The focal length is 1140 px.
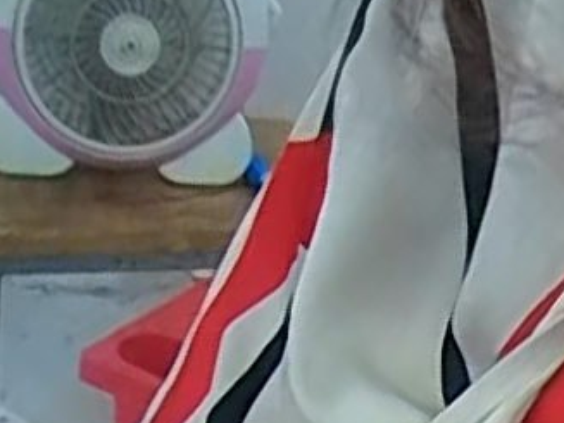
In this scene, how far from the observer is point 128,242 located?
3.088ft

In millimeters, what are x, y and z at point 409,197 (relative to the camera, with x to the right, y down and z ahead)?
(28, -3, 256)

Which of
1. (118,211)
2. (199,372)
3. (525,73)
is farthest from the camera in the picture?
(118,211)

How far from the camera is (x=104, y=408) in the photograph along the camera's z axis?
151.5cm

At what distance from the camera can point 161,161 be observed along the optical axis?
102.1cm

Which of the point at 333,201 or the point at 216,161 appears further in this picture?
the point at 216,161

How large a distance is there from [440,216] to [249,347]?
0.255ft

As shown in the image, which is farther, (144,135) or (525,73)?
(144,135)

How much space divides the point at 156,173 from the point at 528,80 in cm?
79.3

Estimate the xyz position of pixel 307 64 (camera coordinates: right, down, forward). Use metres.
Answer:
(0.025, -0.140, 1.098)

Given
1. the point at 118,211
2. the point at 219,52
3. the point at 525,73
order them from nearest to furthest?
the point at 525,73, the point at 118,211, the point at 219,52

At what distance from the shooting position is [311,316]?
0.841 ft

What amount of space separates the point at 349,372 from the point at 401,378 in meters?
0.012

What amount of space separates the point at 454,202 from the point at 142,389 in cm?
136.9

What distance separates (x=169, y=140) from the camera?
1025mm

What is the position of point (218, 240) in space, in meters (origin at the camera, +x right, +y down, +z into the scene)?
(-0.056, 0.026, 0.999)

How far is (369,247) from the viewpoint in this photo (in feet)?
0.841

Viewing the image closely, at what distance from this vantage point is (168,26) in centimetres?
100.1

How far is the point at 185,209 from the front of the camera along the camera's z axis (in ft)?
3.257

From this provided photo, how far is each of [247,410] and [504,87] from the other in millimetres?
114

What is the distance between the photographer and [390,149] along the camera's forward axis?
0.257m

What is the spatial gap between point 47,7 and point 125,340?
679 mm

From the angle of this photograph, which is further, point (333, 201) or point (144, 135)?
point (144, 135)
